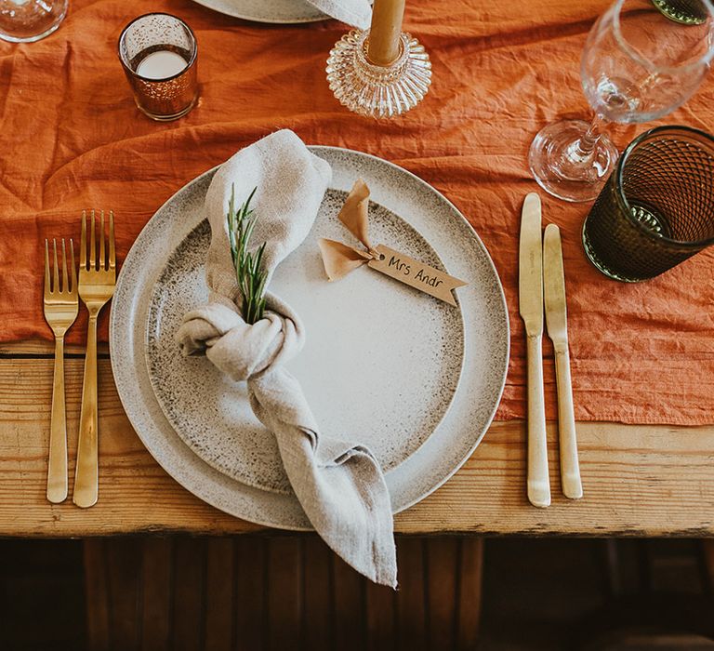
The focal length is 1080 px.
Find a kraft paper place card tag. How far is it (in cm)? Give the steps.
Pixel: (380, 254)
Edges: (339, 219), (455, 300)
Apparent size = sqrt((455 - 339)^2 + (300 - 219)^2) = 141 px
Actual size ≈ 10.5 cm
Distance = focal length * actual size / apparent size = 1080 * 10.5 / 141 = 80.4 cm
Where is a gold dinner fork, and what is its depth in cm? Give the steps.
Pixel: (95, 299)
Edges: (84, 506), (100, 213)
Apparent size = sqrt((100 - 84)^2 + (506 - 213)^2) = 293 px
Actual size ≈ 20.9 cm
Distance = focal length * actual size / apparent size = 1080 * 20.9 / 293 = 77.0 cm
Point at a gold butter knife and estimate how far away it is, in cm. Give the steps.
Pixel: (535, 349)
Edges: (529, 195), (540, 505)
Apparent size = sqrt((540 - 529)^2 + (505 - 195)^2) = 310 px
Actual size ≈ 22.8 cm
Distance = focal length * actual size / apparent size = 1080 * 22.8 / 310 = 79.4 cm
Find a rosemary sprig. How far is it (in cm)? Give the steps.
Pixel: (246, 259)
Edges: (234, 186), (255, 322)
Apparent size = sqrt((255 - 234)^2 + (322 - 186)^2) = 138 px
Actual size ≈ 9.6 cm
Distance = focal length * actual size / apparent size = 1080 * 9.6 / 138 = 75.1 cm
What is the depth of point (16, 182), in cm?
83.8
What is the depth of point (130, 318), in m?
0.775
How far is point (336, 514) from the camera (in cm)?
70.7
